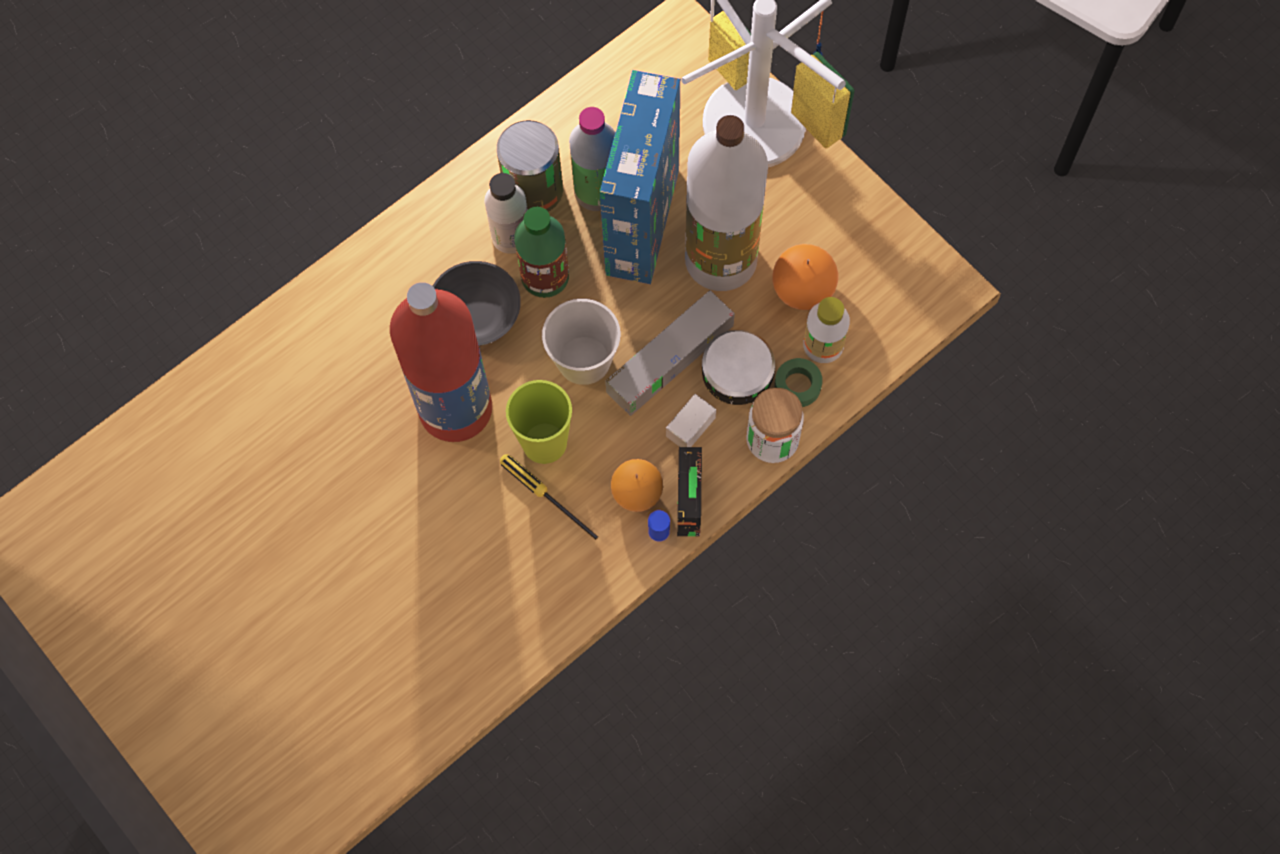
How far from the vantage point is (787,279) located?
2.060 m

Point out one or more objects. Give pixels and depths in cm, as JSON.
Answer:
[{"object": "cup", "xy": [540, 419], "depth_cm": 205.2}, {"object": "box", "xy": [641, 176], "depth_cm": 194.2}]

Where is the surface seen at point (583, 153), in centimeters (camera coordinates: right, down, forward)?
(-6.6, -31.8, 204.6)

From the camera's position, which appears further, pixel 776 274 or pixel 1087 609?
pixel 1087 609

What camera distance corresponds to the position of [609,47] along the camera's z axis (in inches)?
88.50

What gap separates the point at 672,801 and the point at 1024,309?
3.507ft

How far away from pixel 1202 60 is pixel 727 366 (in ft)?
5.536

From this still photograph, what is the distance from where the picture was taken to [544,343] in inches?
79.53

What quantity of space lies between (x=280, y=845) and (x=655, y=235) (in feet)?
2.644

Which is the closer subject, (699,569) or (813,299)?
(813,299)

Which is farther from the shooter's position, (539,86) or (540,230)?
(539,86)

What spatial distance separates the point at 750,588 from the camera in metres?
2.950

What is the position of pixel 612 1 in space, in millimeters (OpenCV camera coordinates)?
(-53, -813, 3362)

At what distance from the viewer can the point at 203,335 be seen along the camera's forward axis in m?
3.126

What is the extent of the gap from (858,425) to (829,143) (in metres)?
1.062

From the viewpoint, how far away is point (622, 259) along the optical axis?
2.081 meters

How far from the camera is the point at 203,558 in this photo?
201.4 centimetres

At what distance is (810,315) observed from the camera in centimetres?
203.0
